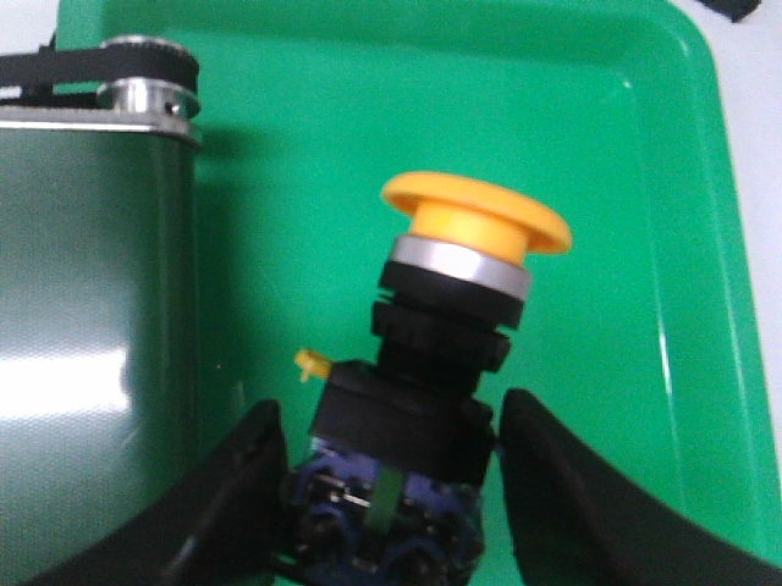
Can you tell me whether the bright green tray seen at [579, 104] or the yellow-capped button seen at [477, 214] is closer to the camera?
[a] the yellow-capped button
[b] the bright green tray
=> [a]
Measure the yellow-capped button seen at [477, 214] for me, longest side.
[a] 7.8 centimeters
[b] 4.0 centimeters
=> [b]
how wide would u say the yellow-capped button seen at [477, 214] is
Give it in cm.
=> 1.2 centimeters
